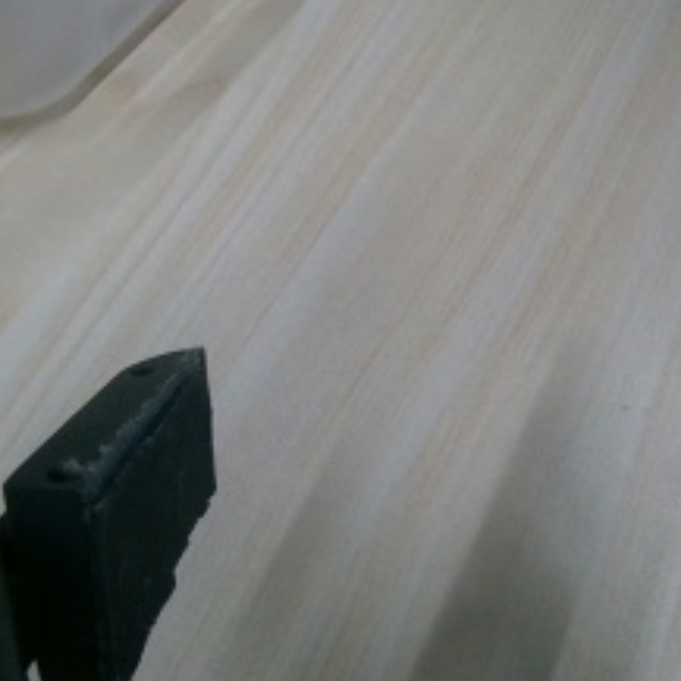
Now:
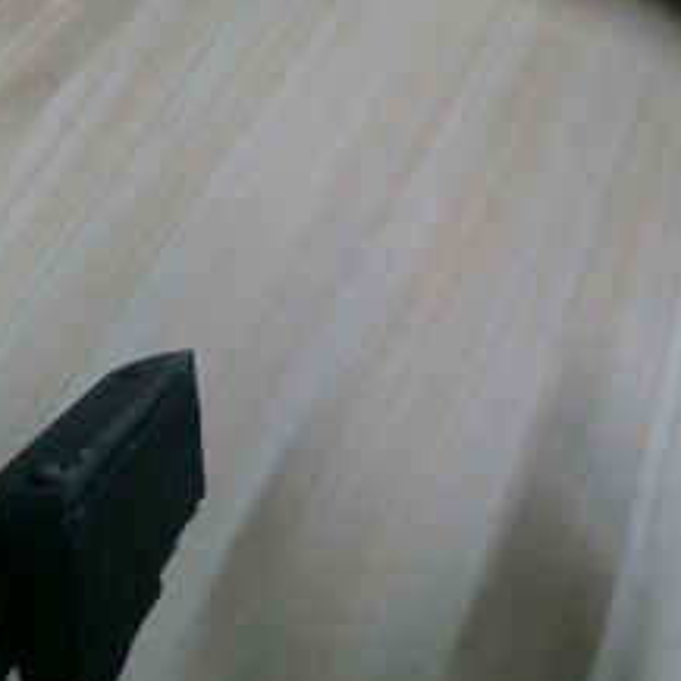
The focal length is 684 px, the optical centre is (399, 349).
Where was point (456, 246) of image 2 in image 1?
[582, 241]
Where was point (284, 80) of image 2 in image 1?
[423, 89]
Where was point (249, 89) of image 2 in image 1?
[392, 96]
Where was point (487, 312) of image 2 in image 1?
[612, 300]
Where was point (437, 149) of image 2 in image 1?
[562, 154]
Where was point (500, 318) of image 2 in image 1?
[624, 306]
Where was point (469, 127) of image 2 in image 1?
[590, 136]
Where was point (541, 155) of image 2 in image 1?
[657, 163]
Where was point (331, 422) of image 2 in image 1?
[475, 389]
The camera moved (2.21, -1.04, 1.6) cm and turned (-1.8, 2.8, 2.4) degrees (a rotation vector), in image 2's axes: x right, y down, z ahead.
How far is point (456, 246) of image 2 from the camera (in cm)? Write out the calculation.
Match in image 1: (582, 241)
Lens distortion: small
With the camera's turn undone = (582, 241) rotated by (1.8, -2.8, -2.4) degrees = (542, 213)
Disparity in x = 542 - 456 = 86 px
Pixels from centre = 542 - 399 = 143 px
Depth = (focal length · move right - pixels from centre · move ahead) / disparity = (684 · 2.21 - 143 · 1.6) / 86 = (1511.64 - 228.8) / 86 = 1282.84 / 86 = 14.9 cm
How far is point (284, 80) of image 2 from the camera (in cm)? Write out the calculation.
Match in image 1: (423, 89)
Lens distortion: small
With the camera's turn undone = (423, 89) rotated by (1.8, -2.8, -2.4) degrees = (378, 64)
Disparity in x = 378 - 284 = 94 px
Pixels from centre = 378 - 399 = -21 px
Depth = (focal length · move right - pixels from centre · move ahead) / disparity = (684 · 2.21 - (-21) · 1.6) / 94 = (1511.64 - (-33.6)) / 94 = 1545.24 / 94 = 16.4 cm
